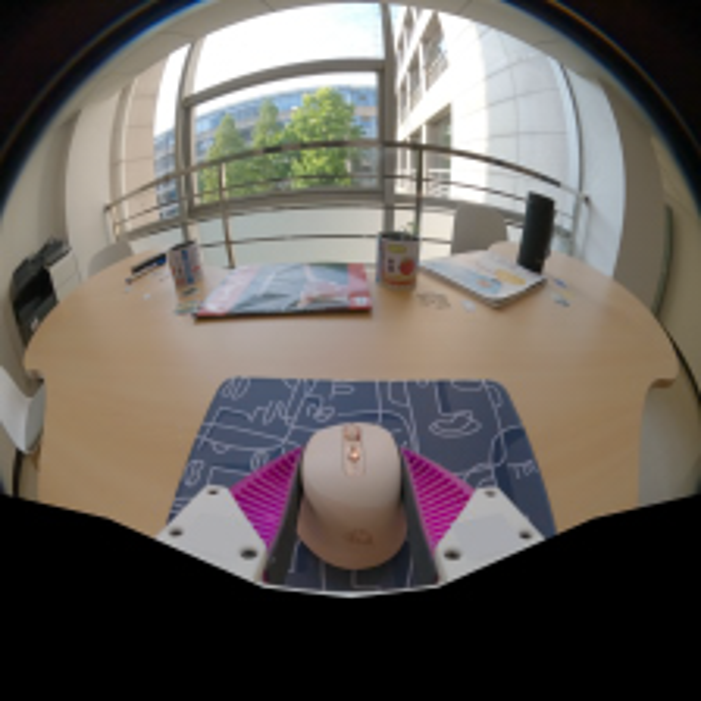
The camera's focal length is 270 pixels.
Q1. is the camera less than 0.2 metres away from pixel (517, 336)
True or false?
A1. false

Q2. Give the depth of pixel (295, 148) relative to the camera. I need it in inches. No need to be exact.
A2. roughly 54 inches

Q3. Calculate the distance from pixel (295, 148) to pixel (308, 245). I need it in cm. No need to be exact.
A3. roughly 71 centimetres

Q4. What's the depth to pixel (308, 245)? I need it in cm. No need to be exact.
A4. roughly 181 centimetres

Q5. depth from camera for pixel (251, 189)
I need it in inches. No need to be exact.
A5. roughly 63 inches

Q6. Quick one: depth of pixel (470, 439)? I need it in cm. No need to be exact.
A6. roughly 21 centimetres

